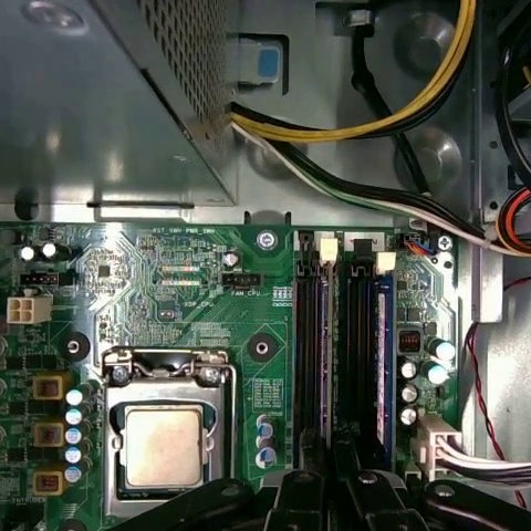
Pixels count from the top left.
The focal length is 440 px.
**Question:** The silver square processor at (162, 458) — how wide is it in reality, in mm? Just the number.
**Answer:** 31

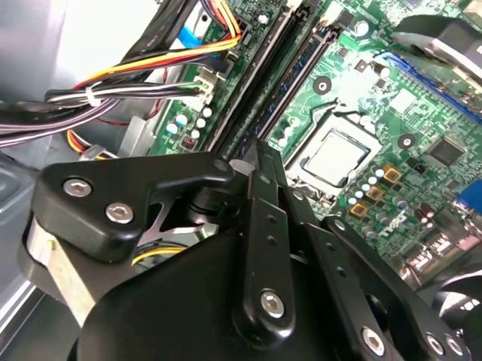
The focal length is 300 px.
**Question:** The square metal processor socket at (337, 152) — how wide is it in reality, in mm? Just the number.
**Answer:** 55

